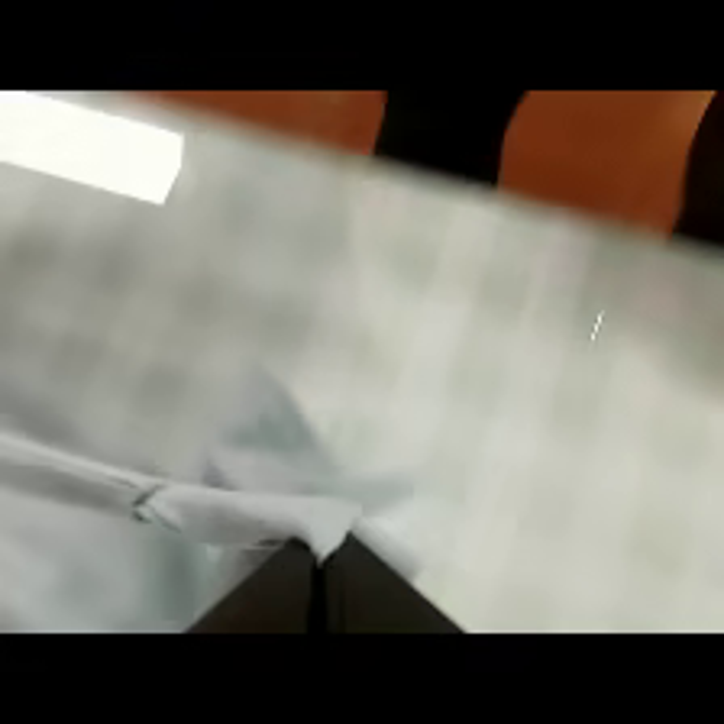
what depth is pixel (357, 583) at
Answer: Along the camera's viewing axis, pixel (357, 583) is 155 mm out.
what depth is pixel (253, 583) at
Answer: Along the camera's viewing axis, pixel (253, 583) is 154 mm out.
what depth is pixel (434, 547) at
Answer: Along the camera's viewing axis, pixel (434, 547) is 521 mm out.
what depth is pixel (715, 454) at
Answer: Along the camera's viewing axis, pixel (715, 454) is 532 mm out.
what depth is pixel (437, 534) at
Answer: Along the camera's viewing axis, pixel (437, 534) is 524 mm out.
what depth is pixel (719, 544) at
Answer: Along the camera's viewing axis, pixel (719, 544) is 515 mm out.
